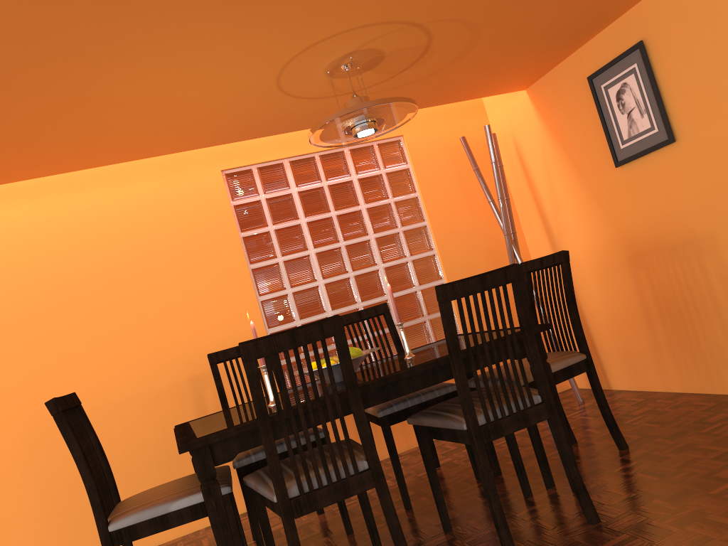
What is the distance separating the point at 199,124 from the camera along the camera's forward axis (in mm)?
2586

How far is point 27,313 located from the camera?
9.69 ft

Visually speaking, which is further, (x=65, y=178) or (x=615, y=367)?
(x=615, y=367)

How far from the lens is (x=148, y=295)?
313 cm

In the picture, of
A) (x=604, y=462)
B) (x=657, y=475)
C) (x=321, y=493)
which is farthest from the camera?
(x=604, y=462)

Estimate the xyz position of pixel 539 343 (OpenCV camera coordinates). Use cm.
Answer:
(60, 24, 215)

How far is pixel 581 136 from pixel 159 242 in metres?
2.20

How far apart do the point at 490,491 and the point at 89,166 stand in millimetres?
2084

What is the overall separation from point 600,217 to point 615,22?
93cm

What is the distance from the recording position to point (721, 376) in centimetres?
275

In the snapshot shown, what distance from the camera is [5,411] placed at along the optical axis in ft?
9.41

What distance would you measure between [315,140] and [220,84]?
0.40 metres

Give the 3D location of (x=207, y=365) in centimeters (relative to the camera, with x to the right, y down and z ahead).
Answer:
(-78, 46, 317)

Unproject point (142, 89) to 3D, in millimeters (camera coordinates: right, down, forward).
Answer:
(-747, -618, 2127)

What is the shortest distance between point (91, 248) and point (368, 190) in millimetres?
1494

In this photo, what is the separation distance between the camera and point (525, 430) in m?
3.12

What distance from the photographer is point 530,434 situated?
227cm

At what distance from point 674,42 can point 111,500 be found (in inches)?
107

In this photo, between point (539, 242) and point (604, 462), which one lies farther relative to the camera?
point (539, 242)

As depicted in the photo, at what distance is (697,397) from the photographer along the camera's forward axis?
2.84 metres

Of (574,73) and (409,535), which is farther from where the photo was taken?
(574,73)

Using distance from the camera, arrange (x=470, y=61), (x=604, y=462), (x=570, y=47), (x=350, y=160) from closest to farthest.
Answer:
(x=604, y=462) → (x=470, y=61) → (x=570, y=47) → (x=350, y=160)

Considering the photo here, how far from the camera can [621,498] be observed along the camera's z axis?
1.98 m
